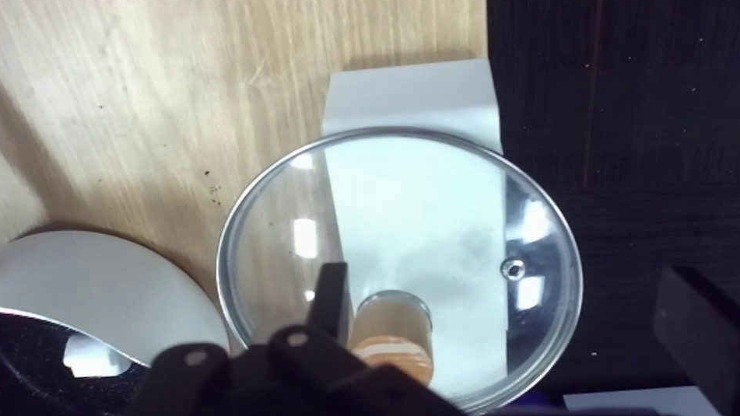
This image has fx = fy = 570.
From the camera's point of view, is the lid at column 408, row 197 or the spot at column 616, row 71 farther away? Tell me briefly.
I think the spot at column 616, row 71.
